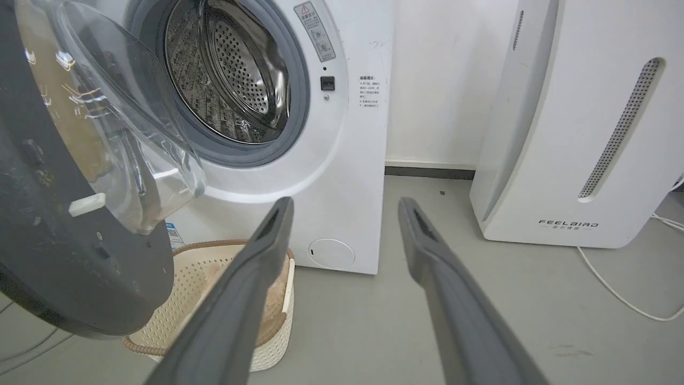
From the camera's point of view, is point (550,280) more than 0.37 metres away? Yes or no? yes
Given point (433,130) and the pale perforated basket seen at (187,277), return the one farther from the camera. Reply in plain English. When point (433,130) and the pale perforated basket seen at (187,277) are compared by camera distance, the farther is point (433,130).
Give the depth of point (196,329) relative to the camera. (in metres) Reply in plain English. The camera is separated from point (196,329) by 0.060 metres.
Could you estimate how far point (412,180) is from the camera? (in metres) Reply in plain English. The z-distance from the camera to point (412,180) is 1.047 metres.
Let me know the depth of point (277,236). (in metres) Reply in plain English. The camera sees point (277,236) at a depth of 0.091 metres.
